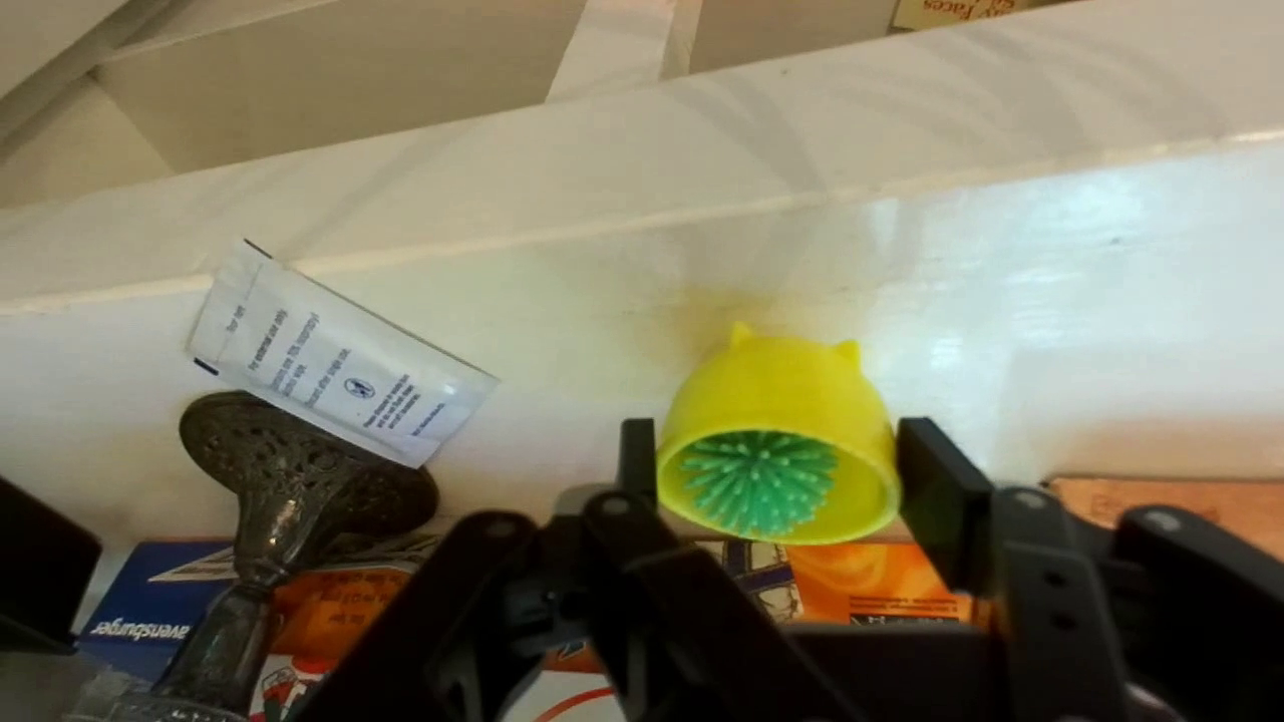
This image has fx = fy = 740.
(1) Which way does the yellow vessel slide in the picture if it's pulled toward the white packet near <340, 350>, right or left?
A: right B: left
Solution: B
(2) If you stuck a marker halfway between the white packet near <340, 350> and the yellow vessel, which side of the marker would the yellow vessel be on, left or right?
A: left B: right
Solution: B
